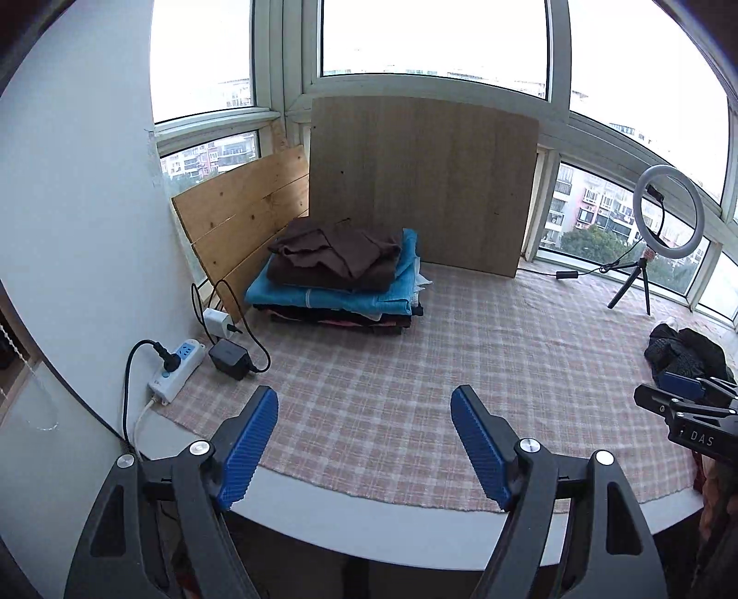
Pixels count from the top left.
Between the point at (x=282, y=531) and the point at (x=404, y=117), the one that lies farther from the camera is the point at (x=404, y=117).
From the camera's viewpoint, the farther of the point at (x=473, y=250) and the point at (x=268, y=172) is the point at (x=473, y=250).
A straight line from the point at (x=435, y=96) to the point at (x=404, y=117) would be 110 millimeters long.
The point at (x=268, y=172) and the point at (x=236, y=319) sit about 323 millimeters from each other.
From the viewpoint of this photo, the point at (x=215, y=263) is 444 millimeters away.
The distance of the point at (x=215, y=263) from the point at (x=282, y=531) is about 431 millimeters.
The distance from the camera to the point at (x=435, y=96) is 528 millimeters.
